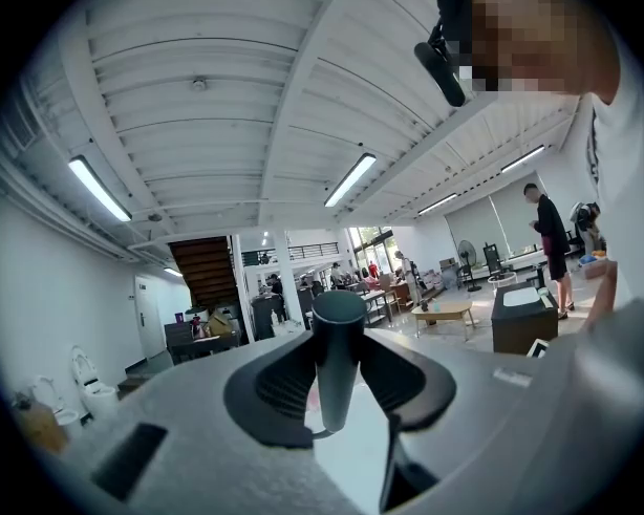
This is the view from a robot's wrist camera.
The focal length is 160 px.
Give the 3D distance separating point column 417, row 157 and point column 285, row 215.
270.4cm
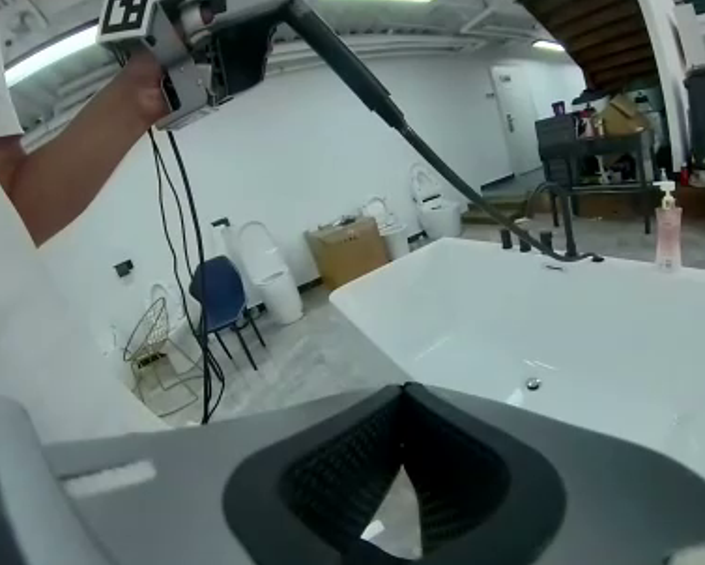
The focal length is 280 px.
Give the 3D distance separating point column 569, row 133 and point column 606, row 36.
173.3cm
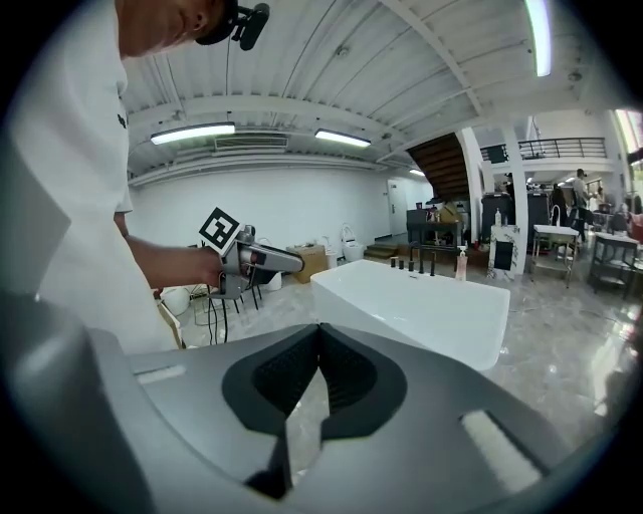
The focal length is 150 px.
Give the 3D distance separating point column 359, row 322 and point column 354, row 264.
89.7cm
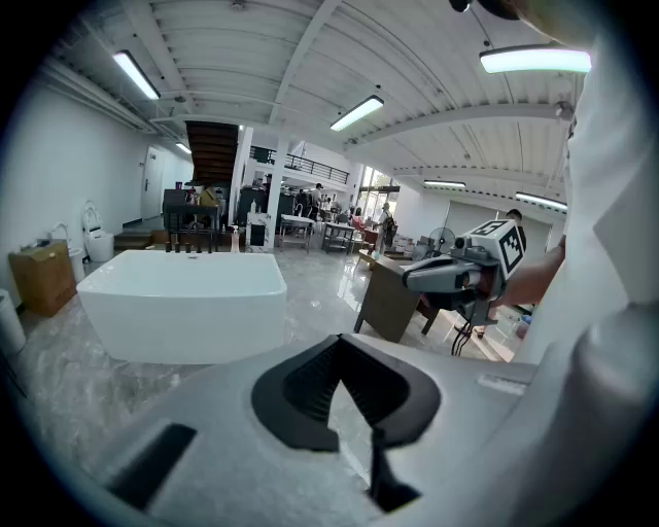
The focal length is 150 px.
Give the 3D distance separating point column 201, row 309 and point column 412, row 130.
323.6cm
